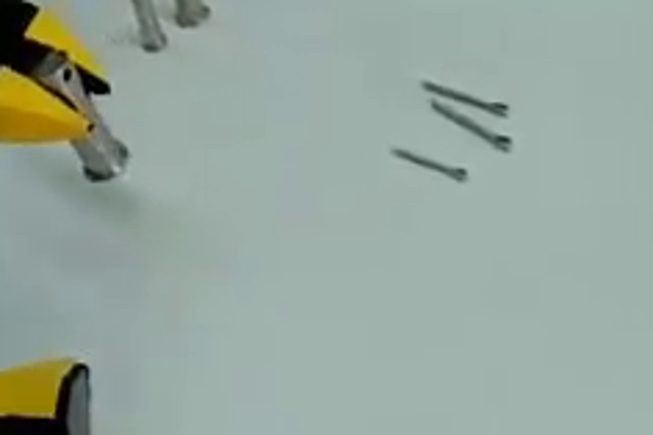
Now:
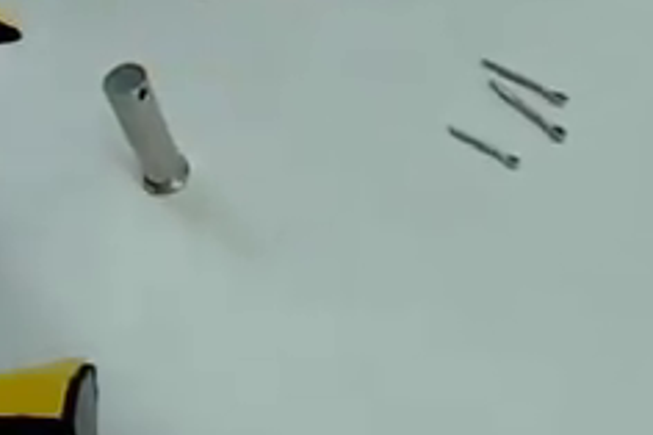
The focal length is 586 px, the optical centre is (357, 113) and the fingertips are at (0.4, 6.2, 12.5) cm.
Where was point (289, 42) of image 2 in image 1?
[238, 89]
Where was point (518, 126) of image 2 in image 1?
[464, 140]
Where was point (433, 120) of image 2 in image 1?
[380, 145]
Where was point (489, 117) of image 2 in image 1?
[434, 136]
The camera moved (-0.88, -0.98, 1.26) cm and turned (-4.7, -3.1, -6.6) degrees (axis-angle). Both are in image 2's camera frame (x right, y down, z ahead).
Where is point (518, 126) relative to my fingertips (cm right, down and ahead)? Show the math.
Same point in image 1: (464, 140)
Lens distortion: too large to triangulate
Estimated depth ≈ 29.0 cm
Right of the camera ≈ 8.2 cm
Down from the camera ≈ 0.6 cm
From the fingertips = (right, down, depth) − fingertips = (8.2, 0.6, 29.0) − (0.4, 6.2, 12.5) = (7.8, -5.6, 16.5) cm
Would the fingertips close on that exact spot? no
